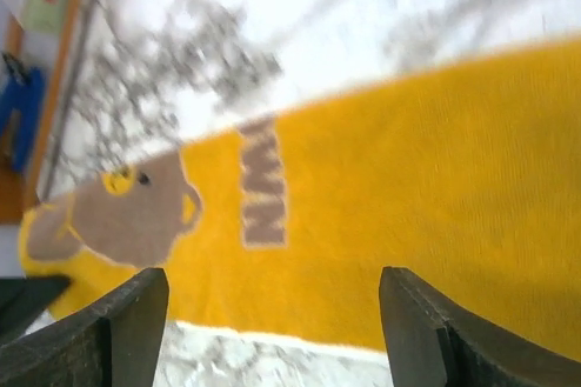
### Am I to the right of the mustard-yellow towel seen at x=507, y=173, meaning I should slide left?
No.

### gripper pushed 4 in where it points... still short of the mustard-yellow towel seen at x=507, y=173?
No.

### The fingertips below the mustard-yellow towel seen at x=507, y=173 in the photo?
Yes.

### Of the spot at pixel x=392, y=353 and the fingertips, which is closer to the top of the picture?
The fingertips.

